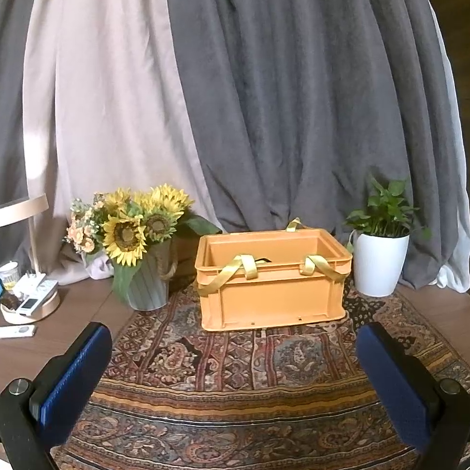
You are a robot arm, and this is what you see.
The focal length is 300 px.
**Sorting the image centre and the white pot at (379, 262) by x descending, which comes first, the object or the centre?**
the object

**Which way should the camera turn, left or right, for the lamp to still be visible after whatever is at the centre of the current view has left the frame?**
left

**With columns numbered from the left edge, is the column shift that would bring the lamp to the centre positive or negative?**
positive

